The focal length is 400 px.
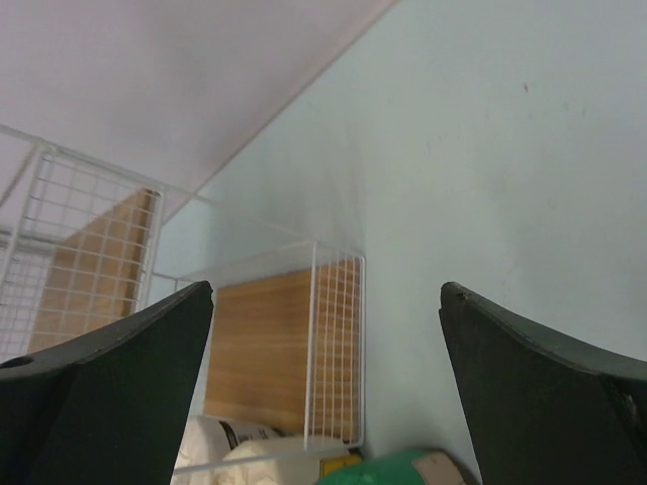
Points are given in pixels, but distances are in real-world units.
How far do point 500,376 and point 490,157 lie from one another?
0.319 m

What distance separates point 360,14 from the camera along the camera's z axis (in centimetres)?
54.5

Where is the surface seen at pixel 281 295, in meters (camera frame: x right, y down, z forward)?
(-0.063, 0.067, 0.533)

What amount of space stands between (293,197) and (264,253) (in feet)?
0.305

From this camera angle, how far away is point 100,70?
1.845 feet

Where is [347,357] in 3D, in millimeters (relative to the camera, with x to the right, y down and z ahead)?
(21, 121, 427)

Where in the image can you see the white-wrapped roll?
[207, 447]

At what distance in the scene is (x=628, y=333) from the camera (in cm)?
26.8

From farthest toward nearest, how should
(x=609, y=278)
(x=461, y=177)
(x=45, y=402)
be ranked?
(x=461, y=177) > (x=609, y=278) > (x=45, y=402)

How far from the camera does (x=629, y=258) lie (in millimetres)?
277

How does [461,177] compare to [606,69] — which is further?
[461,177]

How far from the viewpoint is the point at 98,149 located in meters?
0.685

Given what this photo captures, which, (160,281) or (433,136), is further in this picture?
(160,281)

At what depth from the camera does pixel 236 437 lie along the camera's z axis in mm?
420

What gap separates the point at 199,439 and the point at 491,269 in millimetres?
344

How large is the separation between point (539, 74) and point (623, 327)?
0.232 m

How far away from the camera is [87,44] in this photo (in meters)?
0.529

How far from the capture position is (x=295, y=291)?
0.514 m
